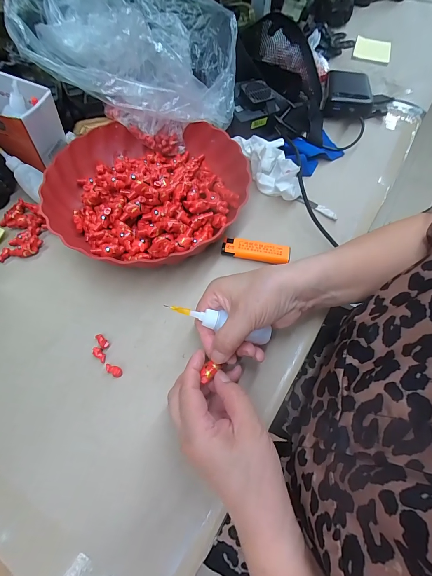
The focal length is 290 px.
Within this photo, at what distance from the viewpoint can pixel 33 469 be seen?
242 millimetres

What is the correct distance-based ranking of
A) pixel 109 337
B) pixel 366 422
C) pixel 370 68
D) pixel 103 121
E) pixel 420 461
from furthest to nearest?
1. pixel 370 68
2. pixel 103 121
3. pixel 109 337
4. pixel 366 422
5. pixel 420 461

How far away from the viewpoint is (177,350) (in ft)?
0.961

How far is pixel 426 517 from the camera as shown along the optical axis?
132 mm

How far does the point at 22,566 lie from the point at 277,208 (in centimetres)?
42.9

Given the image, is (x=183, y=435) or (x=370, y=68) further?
(x=370, y=68)

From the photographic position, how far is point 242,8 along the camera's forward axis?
562 mm

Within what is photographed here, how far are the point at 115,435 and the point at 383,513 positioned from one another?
0.688 feet

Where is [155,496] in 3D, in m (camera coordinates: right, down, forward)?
(-0.050, 0.174, 0.240)

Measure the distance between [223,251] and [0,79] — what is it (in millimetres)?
354

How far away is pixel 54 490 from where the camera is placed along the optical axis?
23.6 centimetres

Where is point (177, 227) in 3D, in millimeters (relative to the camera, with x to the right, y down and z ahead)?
(-43, -66, 315)

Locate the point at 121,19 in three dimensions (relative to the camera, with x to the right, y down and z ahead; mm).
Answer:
(-105, -299, 320)

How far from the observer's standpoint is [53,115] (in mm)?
383

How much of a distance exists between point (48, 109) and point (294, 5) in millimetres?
644

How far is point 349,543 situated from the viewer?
166mm

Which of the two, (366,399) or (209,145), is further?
(209,145)

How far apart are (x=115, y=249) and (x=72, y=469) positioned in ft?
0.689

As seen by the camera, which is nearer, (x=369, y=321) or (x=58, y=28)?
(x=369, y=321)

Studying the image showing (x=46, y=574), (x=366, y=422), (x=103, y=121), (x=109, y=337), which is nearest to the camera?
(x=366, y=422)

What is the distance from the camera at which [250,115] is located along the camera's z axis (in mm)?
425

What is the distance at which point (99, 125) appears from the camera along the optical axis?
410 millimetres

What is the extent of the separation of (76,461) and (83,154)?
372mm
